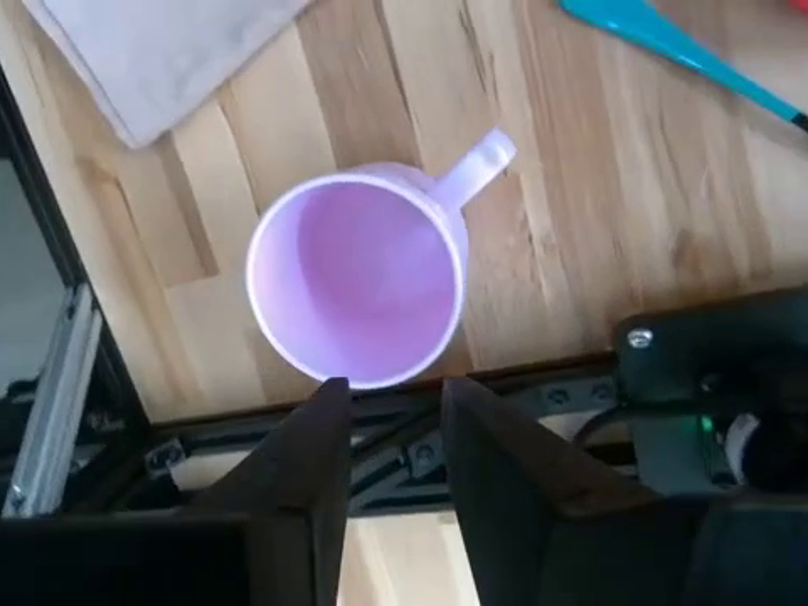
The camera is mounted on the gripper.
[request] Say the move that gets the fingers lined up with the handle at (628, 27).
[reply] 4.4 inches to the right, 3.4 inches up
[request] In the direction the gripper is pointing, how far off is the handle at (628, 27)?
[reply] about 6.5 inches
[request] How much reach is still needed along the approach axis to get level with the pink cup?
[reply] about 7.5 inches
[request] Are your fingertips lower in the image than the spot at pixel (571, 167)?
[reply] yes
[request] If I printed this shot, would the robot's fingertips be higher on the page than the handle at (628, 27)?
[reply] no
